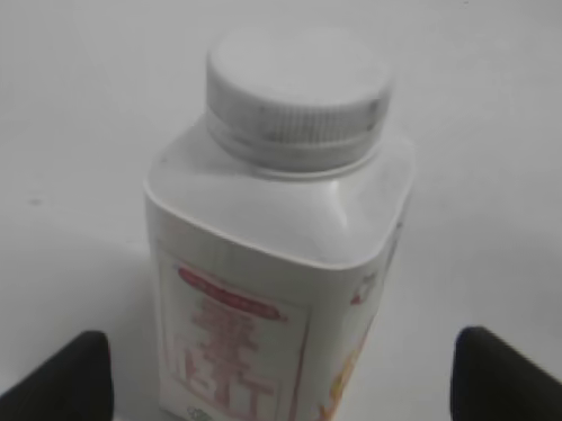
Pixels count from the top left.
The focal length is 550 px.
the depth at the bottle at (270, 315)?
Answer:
Depth: 122 mm.
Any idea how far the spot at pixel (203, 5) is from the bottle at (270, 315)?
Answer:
Roughly 307 mm.
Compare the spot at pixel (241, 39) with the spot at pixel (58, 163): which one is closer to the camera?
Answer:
The spot at pixel (241, 39) is nearer the lens.
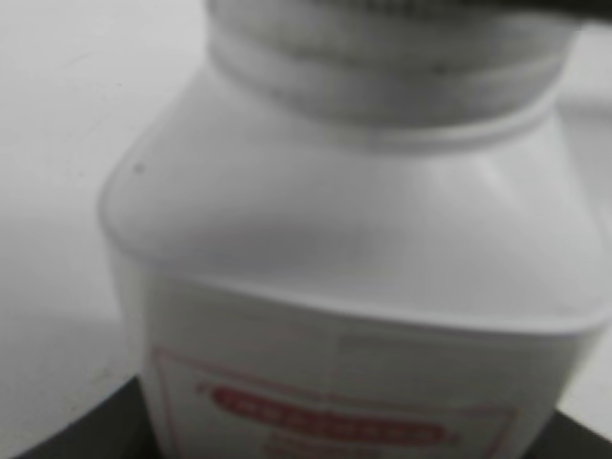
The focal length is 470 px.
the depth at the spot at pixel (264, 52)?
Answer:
Depth: 266 mm.
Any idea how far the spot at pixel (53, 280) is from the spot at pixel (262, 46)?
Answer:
Roughly 170 mm.
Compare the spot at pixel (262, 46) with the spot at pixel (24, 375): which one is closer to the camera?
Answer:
The spot at pixel (24, 375) is nearer the lens.
